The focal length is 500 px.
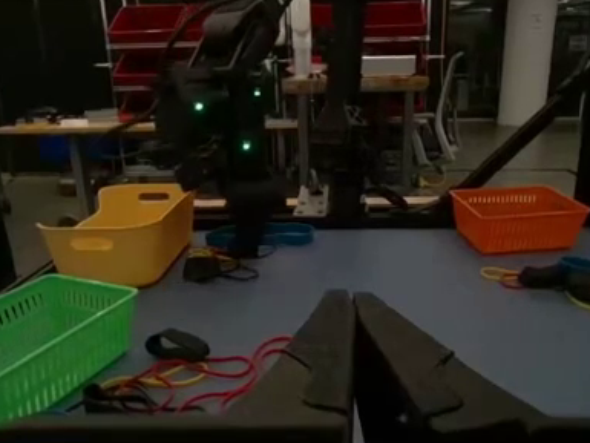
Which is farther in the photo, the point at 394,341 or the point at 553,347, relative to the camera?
the point at 553,347

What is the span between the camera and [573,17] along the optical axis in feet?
15.482

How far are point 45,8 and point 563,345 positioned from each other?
467.6 cm

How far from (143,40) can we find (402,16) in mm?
1863

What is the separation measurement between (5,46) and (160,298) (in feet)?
14.765

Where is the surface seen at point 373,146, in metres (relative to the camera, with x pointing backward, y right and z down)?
(-0.760, 0.120, -0.115)

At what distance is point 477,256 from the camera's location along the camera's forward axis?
630 mm

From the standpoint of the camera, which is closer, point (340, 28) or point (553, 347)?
point (553, 347)

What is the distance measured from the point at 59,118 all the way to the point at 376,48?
85.84 inches

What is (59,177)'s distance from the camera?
466.7 centimetres

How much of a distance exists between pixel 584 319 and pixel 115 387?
434 millimetres

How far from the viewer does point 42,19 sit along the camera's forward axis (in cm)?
410.3

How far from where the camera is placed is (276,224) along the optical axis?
2.438ft

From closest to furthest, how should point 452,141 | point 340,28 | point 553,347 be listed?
point 553,347 → point 340,28 → point 452,141

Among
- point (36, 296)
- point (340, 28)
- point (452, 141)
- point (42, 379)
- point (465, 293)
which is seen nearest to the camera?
point (42, 379)

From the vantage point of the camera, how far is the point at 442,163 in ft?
10.445

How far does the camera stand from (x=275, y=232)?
73.4 cm

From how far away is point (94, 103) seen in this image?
4.238 metres

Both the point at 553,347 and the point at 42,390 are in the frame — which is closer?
the point at 42,390

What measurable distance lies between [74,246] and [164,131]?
0.543ft

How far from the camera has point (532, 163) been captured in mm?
4460

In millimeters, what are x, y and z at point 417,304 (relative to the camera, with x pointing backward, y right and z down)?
(-518, 130, 87)

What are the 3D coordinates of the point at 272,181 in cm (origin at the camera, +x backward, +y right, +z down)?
(-55.9, -2.5, -4.5)
